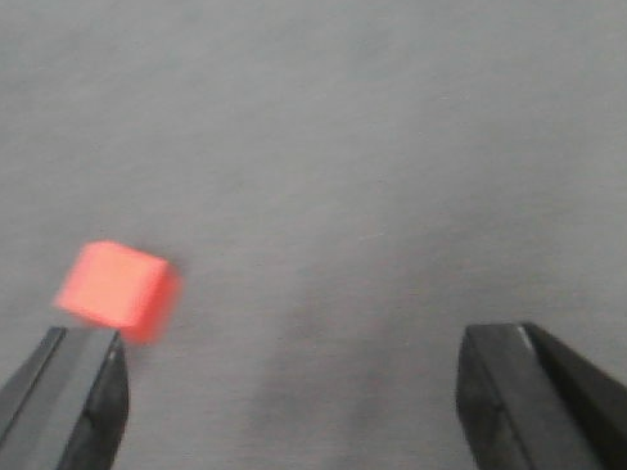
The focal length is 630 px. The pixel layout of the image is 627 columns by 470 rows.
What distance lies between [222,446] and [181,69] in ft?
0.719

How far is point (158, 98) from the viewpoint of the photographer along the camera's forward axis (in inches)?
14.80

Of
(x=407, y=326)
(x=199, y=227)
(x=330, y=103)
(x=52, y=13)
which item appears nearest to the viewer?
(x=407, y=326)

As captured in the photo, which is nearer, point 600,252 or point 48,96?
point 600,252

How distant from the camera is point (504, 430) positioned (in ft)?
0.322

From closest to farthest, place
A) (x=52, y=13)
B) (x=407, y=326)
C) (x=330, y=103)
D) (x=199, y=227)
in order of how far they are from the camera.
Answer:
(x=407, y=326) → (x=199, y=227) → (x=330, y=103) → (x=52, y=13)

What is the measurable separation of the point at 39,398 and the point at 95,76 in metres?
0.328

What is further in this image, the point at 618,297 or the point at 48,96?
the point at 48,96

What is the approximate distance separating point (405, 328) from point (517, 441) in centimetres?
22.5

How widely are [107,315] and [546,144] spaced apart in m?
0.246

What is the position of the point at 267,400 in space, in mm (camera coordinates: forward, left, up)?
(306, 22, -78)

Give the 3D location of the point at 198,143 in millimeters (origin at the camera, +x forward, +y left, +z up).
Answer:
(363, 66, 53)

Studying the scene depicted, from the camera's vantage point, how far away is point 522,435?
0.093 metres

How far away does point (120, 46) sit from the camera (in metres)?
0.392

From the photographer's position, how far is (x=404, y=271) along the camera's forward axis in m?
0.328

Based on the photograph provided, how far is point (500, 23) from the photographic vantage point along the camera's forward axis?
387 millimetres

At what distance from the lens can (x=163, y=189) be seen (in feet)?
1.154

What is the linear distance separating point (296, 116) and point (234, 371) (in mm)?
149

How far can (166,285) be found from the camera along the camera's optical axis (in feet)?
1.037

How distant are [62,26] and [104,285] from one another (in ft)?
0.659

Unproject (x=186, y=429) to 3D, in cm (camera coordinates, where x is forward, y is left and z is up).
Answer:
(30.3, 5.9, -9.1)

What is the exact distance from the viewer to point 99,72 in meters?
0.385

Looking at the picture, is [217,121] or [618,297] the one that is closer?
[618,297]
